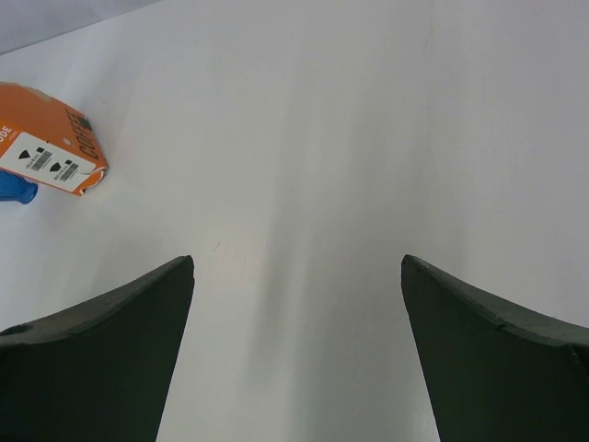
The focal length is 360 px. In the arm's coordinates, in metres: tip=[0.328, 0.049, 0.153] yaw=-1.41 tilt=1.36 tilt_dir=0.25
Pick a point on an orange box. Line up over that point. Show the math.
Orange box: pixel (50, 146)
Where the gripper would land: (366, 321)
Offset right in the image ~ -0.304 m
Offset up in the image ~ 0.189 m
Image right, in the arm's axes = (cos(yaw), sin(yaw)) = (cos(-1.41), sin(-1.41)) = (0.160, -0.987)
Image up, in the arm's axes = (-sin(yaw), cos(yaw)) = (0.987, 0.160)
Move = offset right * image right + offset up * image up = -0.304 * (0.160, -0.987) + 0.189 * (0.987, 0.160) = (0.138, 0.330) m
New position = tip + move = (0.328, 0.049) + (0.138, 0.330) = (0.466, 0.379) m
Distance to move = sqrt(0.138**2 + 0.330**2) = 0.358 m
Lined up before the move (within 0.02 m)? 0.358 >= 0.02, so no
